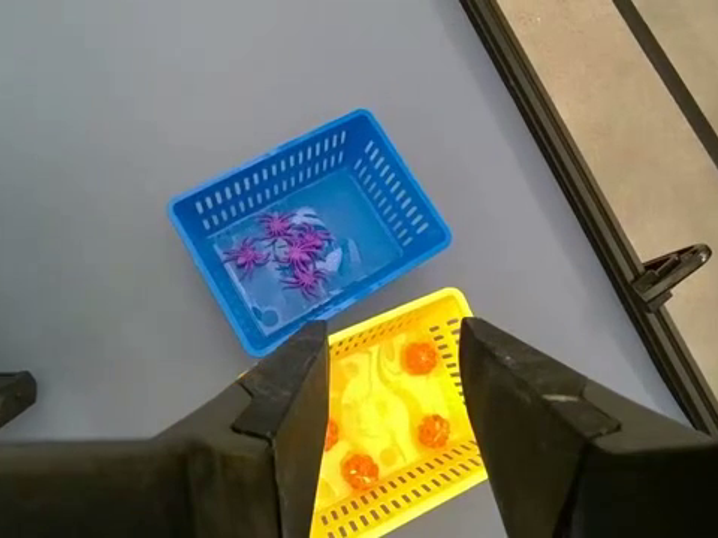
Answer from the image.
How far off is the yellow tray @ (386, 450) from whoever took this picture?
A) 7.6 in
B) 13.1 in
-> B
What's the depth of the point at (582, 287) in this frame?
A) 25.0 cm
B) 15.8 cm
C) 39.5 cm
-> C
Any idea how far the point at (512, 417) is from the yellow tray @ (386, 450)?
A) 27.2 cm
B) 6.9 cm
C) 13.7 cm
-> A
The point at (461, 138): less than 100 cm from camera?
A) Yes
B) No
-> A
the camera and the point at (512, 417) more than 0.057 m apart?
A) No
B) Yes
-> B
